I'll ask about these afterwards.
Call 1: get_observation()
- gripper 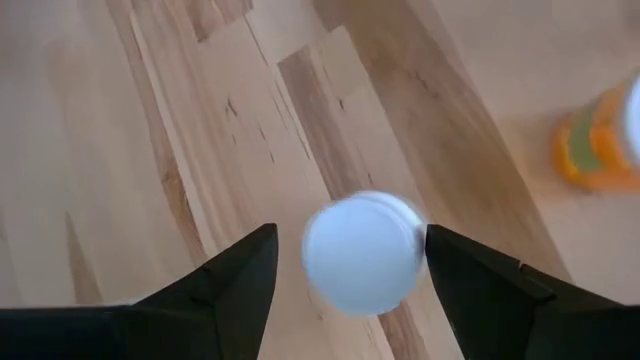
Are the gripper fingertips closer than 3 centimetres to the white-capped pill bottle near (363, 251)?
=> Yes.
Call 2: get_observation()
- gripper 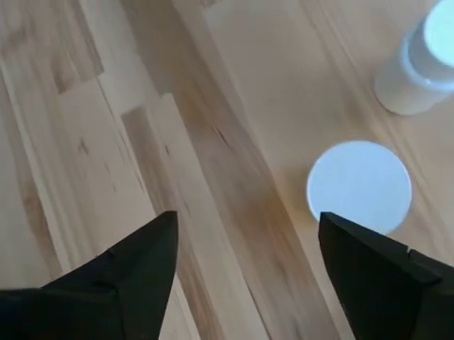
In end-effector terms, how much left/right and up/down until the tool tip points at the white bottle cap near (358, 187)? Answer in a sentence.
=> Lining the jaws up with the white bottle cap near (358, 187) requires a translation of 4.8 centimetres to the right and 0.3 centimetres up.
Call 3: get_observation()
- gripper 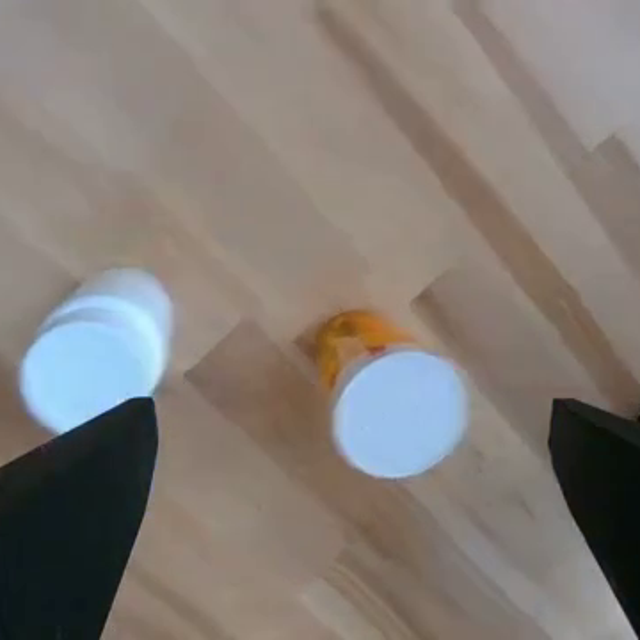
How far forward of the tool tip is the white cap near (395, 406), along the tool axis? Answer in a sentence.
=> In the pointing direction, the distance still to close between the jaws and the white cap near (395, 406) is 6.7 centimetres.
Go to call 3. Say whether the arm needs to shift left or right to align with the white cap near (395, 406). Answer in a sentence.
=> To center on the white cap near (395, 406), the arm must translate right.
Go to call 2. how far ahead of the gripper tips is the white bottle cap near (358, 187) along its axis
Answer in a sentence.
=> The approach depth from the fingertips to the white bottle cap near (358, 187) is about 2.5 centimetres.
